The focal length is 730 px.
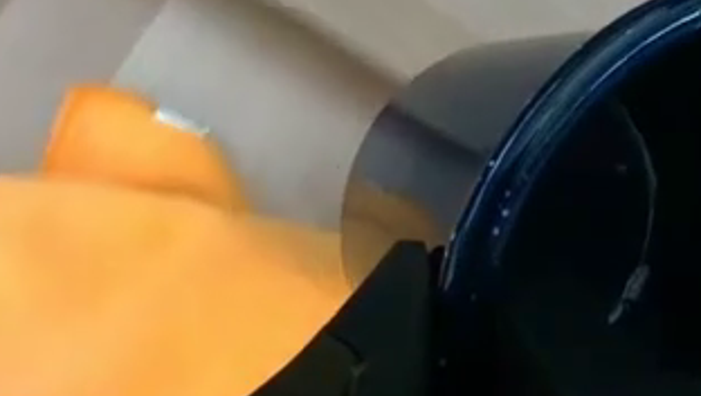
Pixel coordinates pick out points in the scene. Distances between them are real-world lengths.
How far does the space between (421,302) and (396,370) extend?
16 mm

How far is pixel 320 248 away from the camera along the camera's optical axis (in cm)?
24.1

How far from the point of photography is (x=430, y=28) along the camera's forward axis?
0.842 ft

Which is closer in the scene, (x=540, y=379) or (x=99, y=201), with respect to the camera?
(x=540, y=379)

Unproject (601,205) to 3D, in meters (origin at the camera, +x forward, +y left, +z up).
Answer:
(0.162, -0.057, -0.002)

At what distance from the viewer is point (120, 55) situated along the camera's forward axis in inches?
10.76

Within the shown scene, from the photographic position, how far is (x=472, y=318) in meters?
0.09

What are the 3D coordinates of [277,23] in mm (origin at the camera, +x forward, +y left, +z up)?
(285, 29, 69)

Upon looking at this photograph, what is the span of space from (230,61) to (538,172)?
0.21 meters

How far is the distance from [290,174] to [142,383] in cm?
9.2

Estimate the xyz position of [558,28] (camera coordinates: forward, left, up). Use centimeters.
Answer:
(26.6, -7.8, 6.4)

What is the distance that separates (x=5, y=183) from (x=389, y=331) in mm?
207

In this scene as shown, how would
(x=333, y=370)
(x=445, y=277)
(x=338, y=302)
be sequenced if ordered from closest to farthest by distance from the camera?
(x=333, y=370), (x=445, y=277), (x=338, y=302)

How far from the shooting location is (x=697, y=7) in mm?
86

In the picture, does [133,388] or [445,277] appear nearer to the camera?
[445,277]

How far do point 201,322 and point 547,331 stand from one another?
178mm

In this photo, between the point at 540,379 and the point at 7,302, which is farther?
the point at 7,302

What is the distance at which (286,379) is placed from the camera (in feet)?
0.22

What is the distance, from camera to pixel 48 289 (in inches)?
9.46

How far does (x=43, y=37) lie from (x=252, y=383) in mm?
147

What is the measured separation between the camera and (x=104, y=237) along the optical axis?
244 mm

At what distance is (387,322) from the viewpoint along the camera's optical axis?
7.6 cm

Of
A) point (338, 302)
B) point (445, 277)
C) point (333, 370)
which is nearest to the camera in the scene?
point (333, 370)
